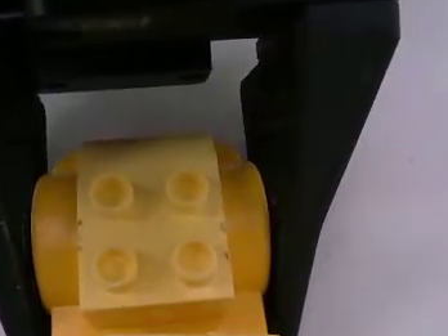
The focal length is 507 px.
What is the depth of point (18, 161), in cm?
10.3
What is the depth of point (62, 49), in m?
0.126
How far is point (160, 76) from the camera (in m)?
0.136
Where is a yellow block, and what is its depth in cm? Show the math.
Pixel: (154, 222)
Edge pixels: (78, 229), (224, 218)
Apparent size = √((224 − 78)² + (229 − 218)²) = 146 px
True size ≈ 3.1 cm
Distance = focal length × true size / apparent size = 507 × 3.1 / 146 = 10.8 cm
